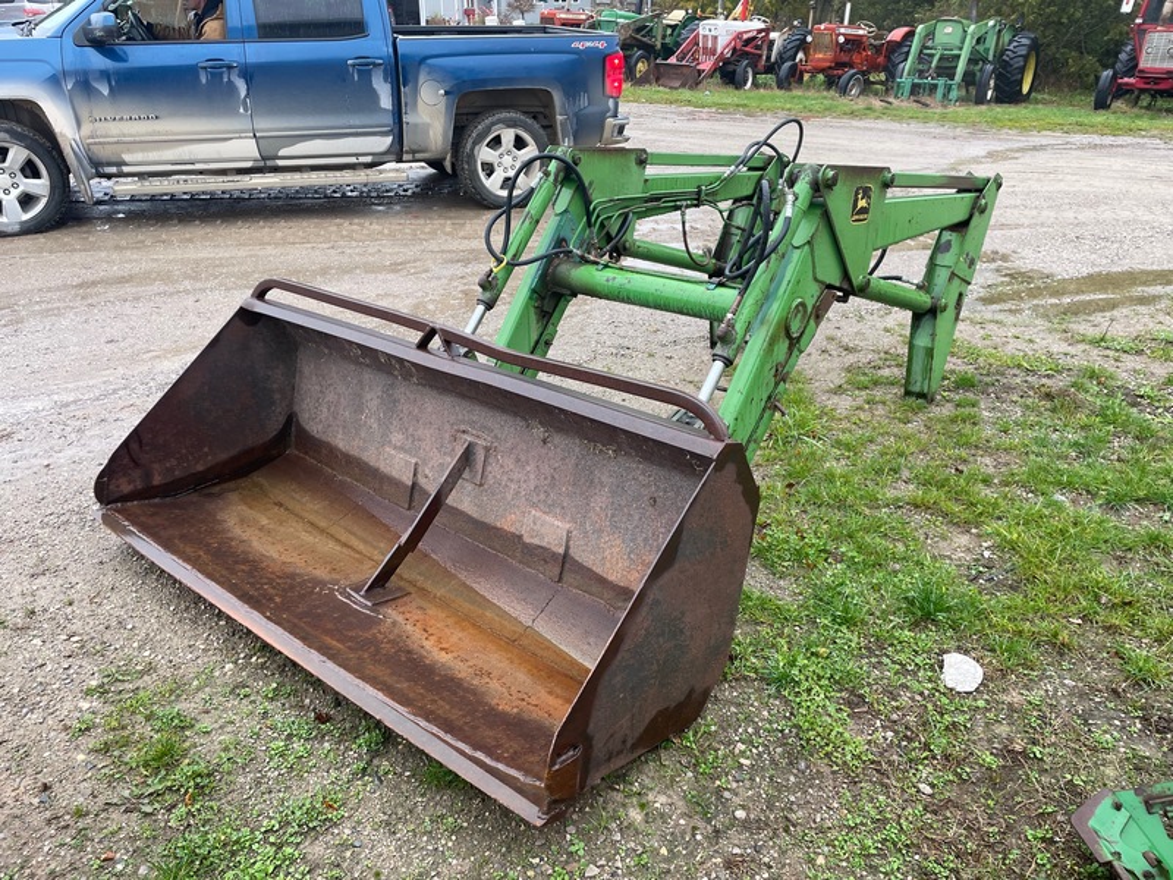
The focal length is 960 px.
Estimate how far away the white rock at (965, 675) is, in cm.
304.3
